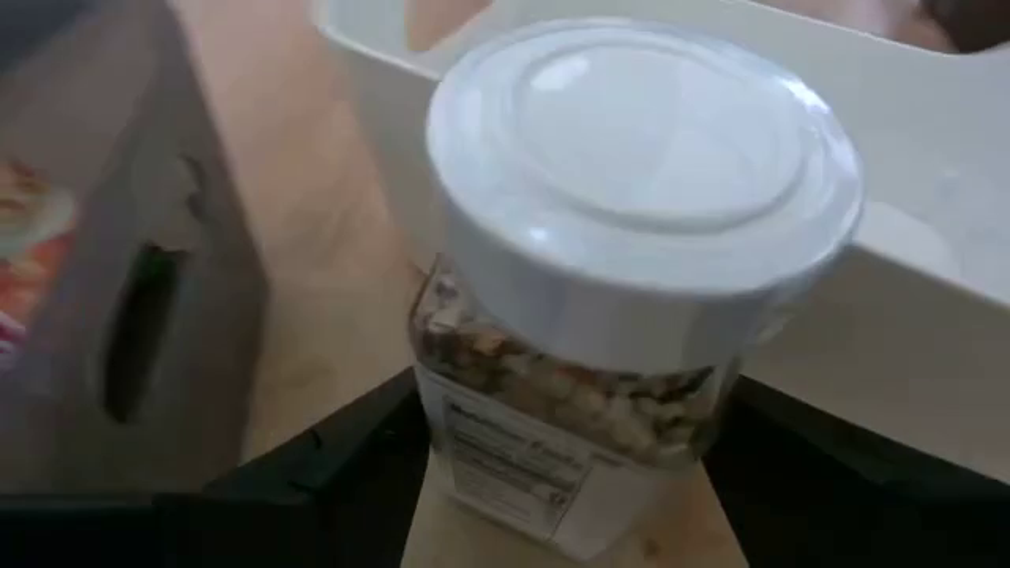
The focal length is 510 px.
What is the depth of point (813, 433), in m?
0.071
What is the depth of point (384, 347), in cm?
15.8
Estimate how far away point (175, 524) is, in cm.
3.7
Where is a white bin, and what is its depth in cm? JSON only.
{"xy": [889, 352], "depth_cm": 9.6}
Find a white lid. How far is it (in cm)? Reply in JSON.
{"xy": [643, 158], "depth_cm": 6.0}
